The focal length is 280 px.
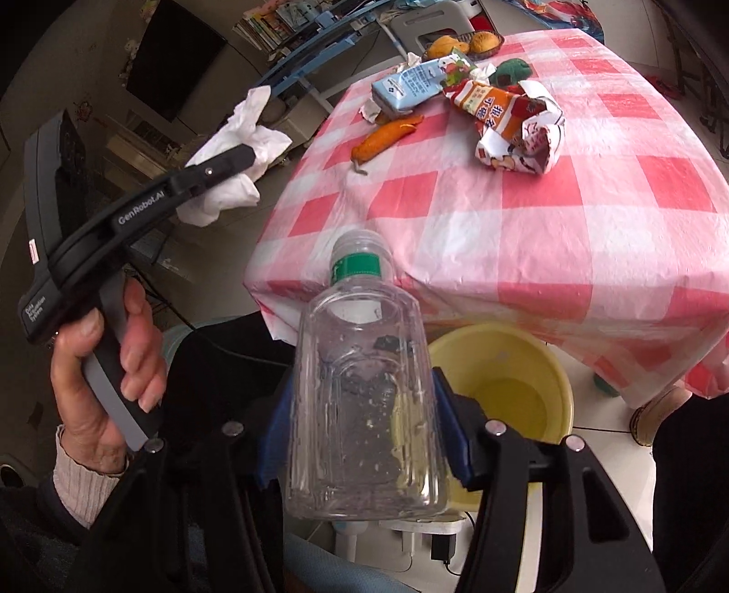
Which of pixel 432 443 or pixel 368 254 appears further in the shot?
pixel 368 254

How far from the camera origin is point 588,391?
1.220ft

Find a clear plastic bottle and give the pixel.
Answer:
(364,402)

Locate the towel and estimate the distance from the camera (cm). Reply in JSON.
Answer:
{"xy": [232, 187], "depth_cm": 16.1}

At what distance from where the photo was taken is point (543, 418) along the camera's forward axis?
1.058ft

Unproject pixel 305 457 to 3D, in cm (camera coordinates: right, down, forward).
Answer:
(-2.0, 5.1, 8.4)

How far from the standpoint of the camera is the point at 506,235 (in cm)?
14.9

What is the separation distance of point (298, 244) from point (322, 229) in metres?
0.031

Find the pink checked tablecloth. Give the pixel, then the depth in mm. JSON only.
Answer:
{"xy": [569, 205], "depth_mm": 129}

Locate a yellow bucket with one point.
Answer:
[515,365]

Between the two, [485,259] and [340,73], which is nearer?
[485,259]

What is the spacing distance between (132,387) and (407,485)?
0.538 feet

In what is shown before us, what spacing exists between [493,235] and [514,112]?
11.1 centimetres

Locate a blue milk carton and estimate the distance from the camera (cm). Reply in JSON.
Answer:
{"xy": [410, 86], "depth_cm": 22.1}

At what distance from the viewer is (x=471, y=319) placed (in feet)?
0.643

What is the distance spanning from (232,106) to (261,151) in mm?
2217

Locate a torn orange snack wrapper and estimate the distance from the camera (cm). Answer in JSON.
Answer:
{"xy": [515, 122], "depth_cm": 15.6}

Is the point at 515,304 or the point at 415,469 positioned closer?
the point at 415,469

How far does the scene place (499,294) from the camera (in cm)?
14.5

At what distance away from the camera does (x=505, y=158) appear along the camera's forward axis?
15.8 centimetres

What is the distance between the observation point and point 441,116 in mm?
244

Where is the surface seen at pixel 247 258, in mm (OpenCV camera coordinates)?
(-645, -264, 1446)

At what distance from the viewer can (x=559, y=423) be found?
0.746 ft
